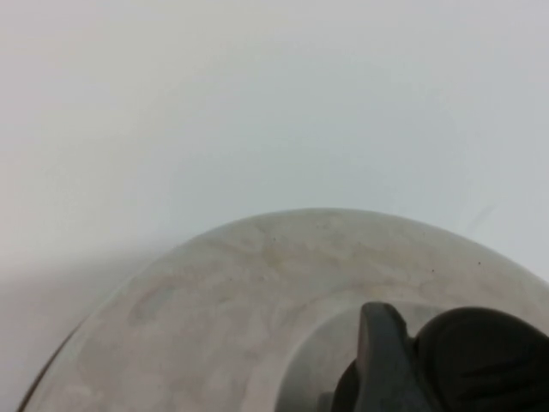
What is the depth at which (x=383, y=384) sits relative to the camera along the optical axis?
8.0cm

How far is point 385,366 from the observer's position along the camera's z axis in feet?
0.277

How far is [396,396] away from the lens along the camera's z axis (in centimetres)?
7.6

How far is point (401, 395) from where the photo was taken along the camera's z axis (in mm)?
77
